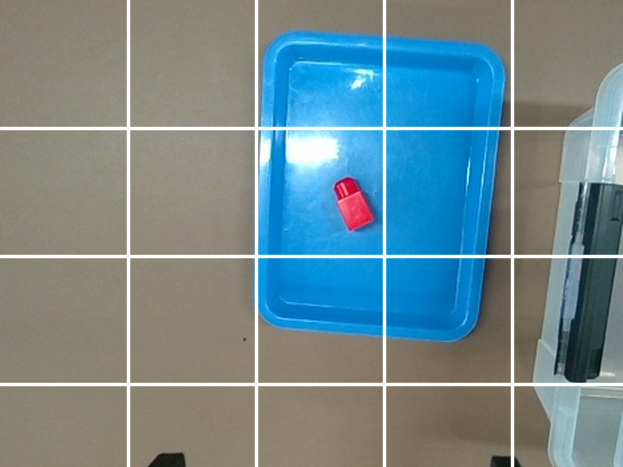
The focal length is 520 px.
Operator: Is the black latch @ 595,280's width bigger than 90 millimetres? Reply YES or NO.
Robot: NO
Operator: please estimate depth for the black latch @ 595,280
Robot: Depth: 448 millimetres.
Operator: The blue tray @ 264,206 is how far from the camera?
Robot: Roughly 595 millimetres.
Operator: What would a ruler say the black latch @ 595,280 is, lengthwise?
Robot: Looks like 177 millimetres.
